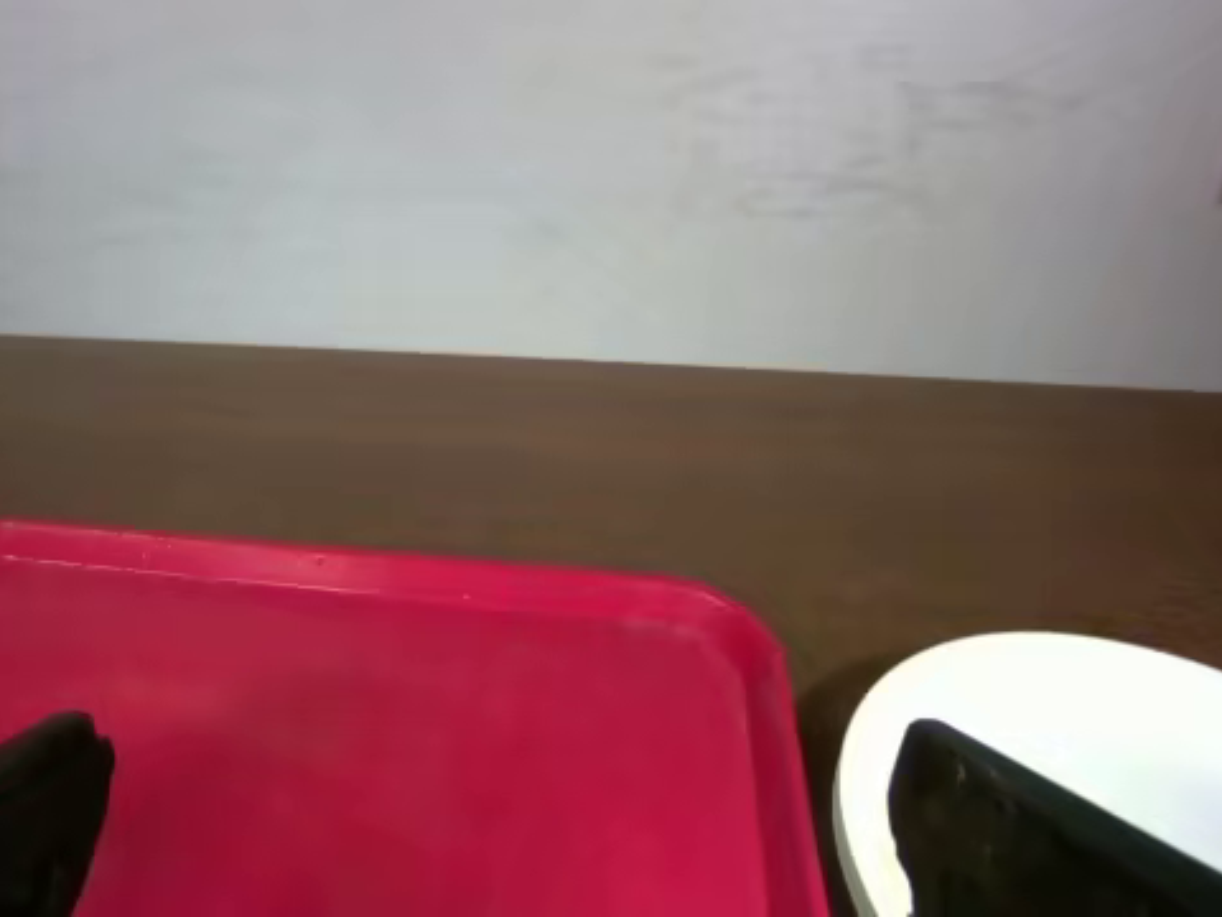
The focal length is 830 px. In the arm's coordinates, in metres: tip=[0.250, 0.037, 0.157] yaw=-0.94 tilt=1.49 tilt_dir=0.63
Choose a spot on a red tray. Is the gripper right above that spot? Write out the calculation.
Red tray: pixel (431, 737)
Going straight down, the gripper lands: below the image
Error right in the image: about -0.028 m
Error up in the image: about 0.152 m
Image right, in the arm's axes = (cos(yaw), sin(yaw)) = (cos(-0.94), sin(-0.94)) = (0.590, -0.808)
Image up, in the arm's axes = (-sin(yaw), cos(yaw)) = (0.808, 0.590)
Move = error right * image right + error up * image up = -0.028 * (0.590, -0.808) + 0.152 * (0.808, 0.590) = (0.106, 0.112) m
Target = tip + move = (0.250, 0.037) + (0.106, 0.112) = (0.356, 0.149) m
Distance to move = sqrt(0.106^2 + 0.112^2) = 0.154 m
Lined up (within 0.02 m)? 0.154 >= 0.02, so no
